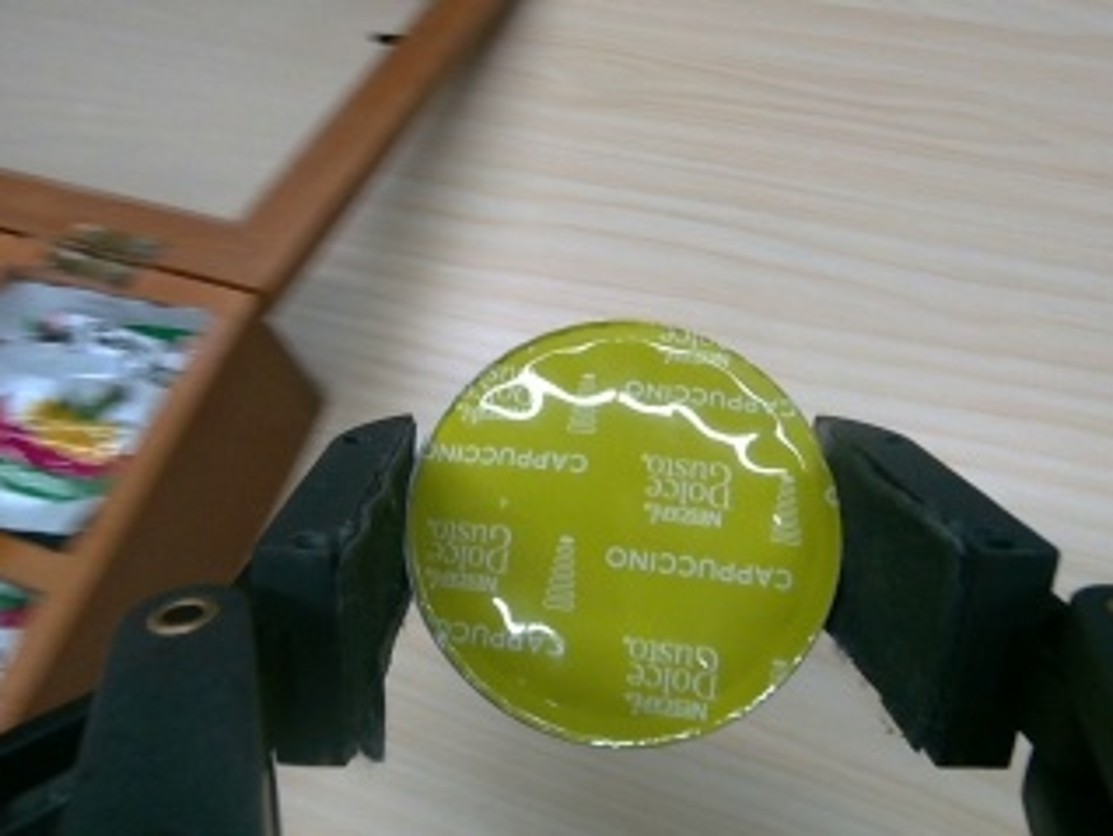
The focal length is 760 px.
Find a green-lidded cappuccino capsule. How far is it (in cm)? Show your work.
Position in the image: (624, 522)
Edges: (411, 533), (838, 533)
Size in pixels = 838 - 411 = 427 px
Real size ~ 4.9 cm
Depth = focal length * real size / size in pixels = 760 * 4.9 / 427 = 8.7 cm
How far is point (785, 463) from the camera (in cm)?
8.6
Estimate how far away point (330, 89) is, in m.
0.268
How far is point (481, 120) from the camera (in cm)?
25.6
